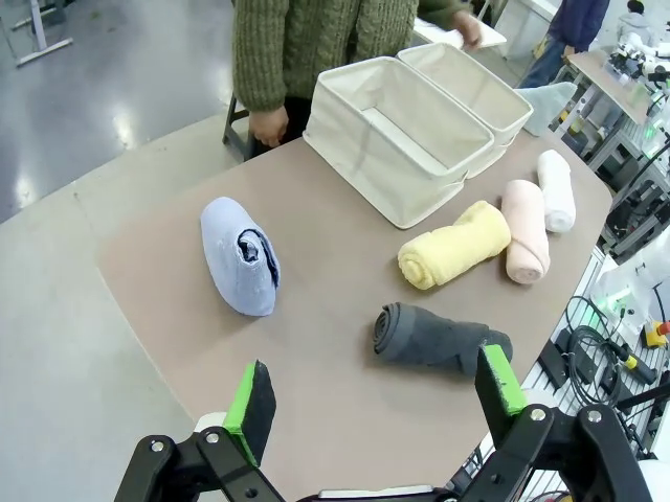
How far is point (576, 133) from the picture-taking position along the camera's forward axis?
2.168 meters

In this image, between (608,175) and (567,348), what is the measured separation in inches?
100.69

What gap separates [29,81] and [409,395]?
2.845 meters

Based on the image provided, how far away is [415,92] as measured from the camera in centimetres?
70.6

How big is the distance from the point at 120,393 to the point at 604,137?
2949 millimetres

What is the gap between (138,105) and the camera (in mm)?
1833

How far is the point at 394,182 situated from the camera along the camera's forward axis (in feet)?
1.948

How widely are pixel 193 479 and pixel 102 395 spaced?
133.3 cm

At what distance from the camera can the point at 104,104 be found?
1.787 metres

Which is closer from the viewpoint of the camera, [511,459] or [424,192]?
[511,459]

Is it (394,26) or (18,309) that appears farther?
(18,309)

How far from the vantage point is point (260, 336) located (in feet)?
1.627

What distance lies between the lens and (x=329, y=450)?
440 millimetres

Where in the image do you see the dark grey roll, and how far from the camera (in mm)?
[434, 337], 470 mm

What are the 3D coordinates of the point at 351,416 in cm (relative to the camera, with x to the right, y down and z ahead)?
(2.4, 21.3, 46.9)

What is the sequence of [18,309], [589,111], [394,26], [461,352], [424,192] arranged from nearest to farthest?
[461,352]
[424,192]
[394,26]
[18,309]
[589,111]

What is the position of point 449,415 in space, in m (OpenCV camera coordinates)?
(0.169, 0.232, 0.497)

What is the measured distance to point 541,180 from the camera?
0.771 meters
